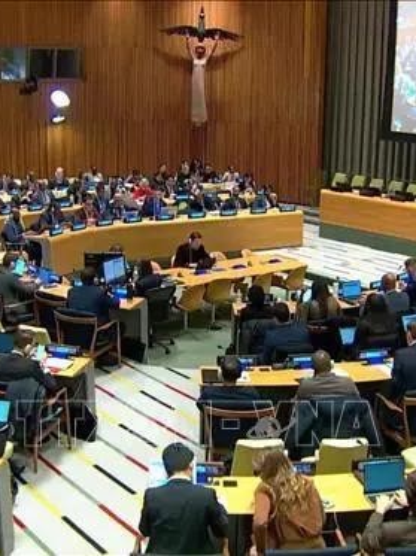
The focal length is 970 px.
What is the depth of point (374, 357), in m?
9.852
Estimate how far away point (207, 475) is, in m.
7.055
